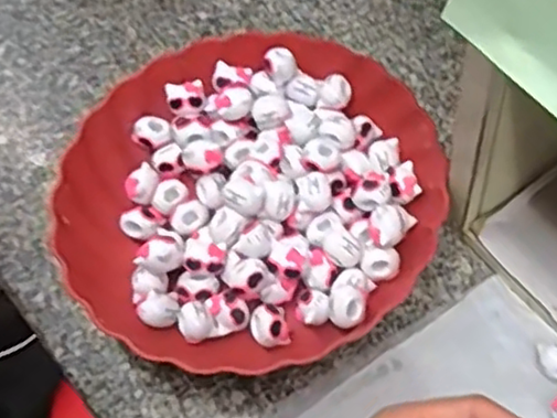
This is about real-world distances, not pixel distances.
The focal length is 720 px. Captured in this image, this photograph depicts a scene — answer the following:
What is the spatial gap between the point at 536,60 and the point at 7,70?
465 mm

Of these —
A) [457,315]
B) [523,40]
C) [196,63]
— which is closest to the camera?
[523,40]

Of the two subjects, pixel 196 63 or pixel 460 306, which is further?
pixel 196 63

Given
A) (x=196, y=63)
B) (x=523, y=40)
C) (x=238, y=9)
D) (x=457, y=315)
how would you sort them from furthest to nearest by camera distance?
1. (x=238, y=9)
2. (x=196, y=63)
3. (x=457, y=315)
4. (x=523, y=40)

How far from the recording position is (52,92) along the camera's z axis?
0.593 m

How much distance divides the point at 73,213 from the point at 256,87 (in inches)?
6.00

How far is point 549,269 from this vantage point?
1.416 ft

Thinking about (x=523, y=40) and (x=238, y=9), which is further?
(x=238, y=9)

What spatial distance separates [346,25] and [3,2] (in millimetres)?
290

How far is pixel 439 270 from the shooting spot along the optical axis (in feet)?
1.522

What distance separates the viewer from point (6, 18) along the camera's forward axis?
0.642 meters

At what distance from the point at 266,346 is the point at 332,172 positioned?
0.124 meters

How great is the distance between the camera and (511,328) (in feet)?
1.414

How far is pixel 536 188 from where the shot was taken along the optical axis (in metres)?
0.449

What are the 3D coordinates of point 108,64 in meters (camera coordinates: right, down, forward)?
(-0.131, -0.113, 0.601)

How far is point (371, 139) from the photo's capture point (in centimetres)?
50.0

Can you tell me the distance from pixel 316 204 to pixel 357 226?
3.1cm

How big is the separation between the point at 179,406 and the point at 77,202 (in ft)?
0.482

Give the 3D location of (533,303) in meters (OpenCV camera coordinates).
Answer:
(0.160, 0.059, 0.430)

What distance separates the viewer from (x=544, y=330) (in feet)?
1.397

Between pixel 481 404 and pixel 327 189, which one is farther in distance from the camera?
pixel 327 189

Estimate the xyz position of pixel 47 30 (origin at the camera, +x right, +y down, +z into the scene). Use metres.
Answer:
(-0.183, -0.143, 0.627)

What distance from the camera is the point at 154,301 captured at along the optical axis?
0.453 m
